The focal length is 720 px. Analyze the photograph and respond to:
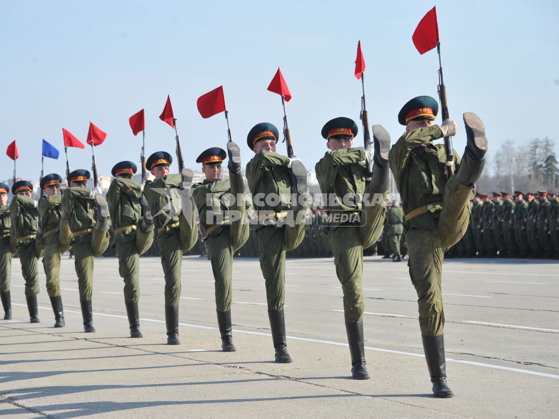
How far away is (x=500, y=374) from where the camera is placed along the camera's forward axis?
6347 mm

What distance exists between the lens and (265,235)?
7.42 metres

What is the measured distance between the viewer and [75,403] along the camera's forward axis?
229 inches

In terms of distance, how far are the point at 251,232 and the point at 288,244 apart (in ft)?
102

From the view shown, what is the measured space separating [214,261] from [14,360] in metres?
2.50

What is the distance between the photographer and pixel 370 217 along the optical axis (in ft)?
21.4

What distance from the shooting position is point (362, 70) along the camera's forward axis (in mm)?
7792

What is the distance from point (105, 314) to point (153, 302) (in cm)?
207

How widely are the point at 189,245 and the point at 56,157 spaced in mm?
6061

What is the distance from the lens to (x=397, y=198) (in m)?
46.4

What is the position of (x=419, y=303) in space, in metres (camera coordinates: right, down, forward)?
(1.11, 0.74, 5.71)

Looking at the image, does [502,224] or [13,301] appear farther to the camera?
[502,224]

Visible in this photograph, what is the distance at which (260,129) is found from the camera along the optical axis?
771 cm

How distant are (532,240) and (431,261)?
1920cm

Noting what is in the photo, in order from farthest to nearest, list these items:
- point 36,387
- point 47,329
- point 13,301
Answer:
point 13,301 > point 47,329 > point 36,387

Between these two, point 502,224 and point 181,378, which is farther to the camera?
point 502,224

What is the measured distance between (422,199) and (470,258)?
846 inches

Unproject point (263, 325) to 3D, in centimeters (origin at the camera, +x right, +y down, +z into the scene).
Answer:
(-23, 167, 1037)

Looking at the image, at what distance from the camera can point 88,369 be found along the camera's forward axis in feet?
24.2

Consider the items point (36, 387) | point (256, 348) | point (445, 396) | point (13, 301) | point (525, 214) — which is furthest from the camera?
point (525, 214)

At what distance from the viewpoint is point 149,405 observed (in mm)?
5621

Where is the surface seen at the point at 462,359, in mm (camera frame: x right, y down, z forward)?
(1799, 1479, 7104)
